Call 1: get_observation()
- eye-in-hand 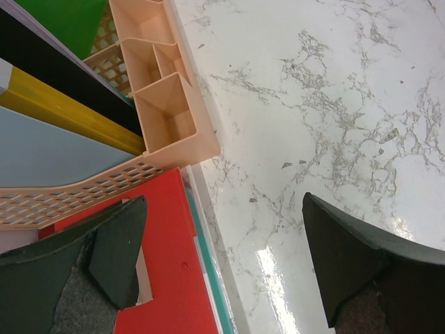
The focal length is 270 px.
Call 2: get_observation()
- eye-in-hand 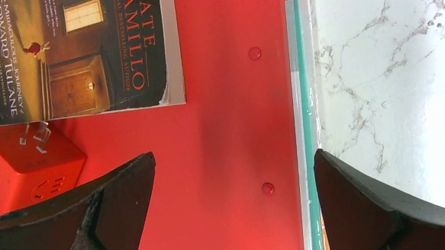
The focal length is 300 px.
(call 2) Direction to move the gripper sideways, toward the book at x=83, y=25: left.
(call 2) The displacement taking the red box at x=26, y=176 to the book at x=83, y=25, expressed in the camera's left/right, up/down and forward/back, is 3.9 centimetres right, 11.3 centimetres up and 0.7 centimetres forward.
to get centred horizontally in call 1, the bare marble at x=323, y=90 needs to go left.
